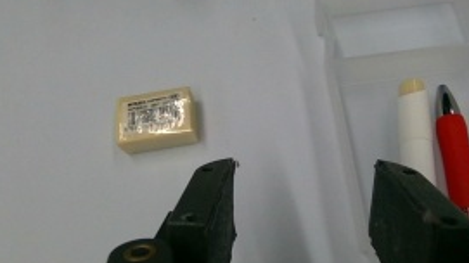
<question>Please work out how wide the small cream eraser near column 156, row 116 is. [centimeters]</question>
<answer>3.3 centimeters</answer>
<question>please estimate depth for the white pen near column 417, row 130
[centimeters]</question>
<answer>14.9 centimeters</answer>
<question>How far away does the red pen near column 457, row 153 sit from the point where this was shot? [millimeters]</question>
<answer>144 millimeters</answer>
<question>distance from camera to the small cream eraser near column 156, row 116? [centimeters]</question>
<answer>15.9 centimeters</answer>
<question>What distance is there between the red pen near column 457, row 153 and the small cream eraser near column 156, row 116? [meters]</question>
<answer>0.121 meters</answer>
